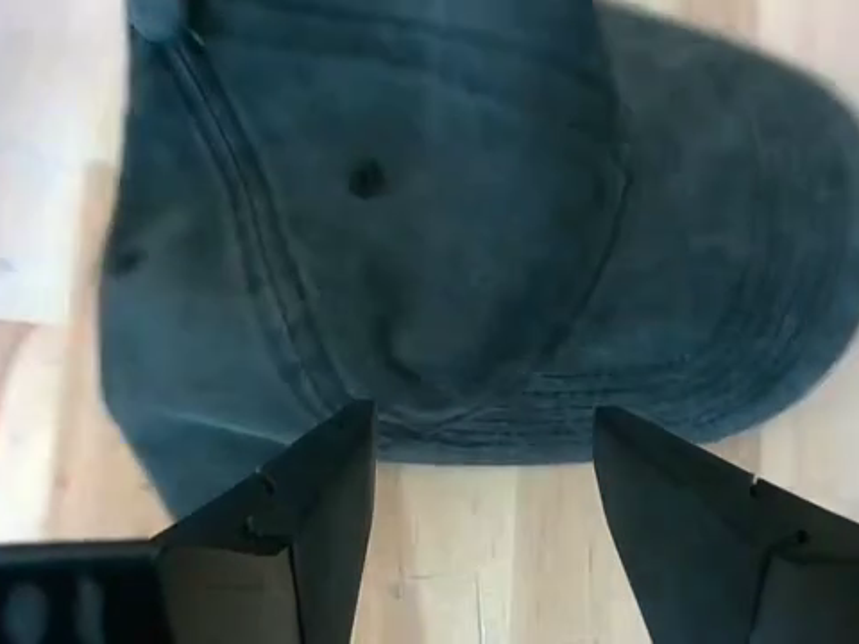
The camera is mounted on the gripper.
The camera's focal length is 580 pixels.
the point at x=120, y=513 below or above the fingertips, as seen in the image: below
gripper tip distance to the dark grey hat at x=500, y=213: 88 mm
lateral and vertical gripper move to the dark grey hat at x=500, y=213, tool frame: right 8 mm, up 27 mm
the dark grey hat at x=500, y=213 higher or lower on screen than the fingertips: higher
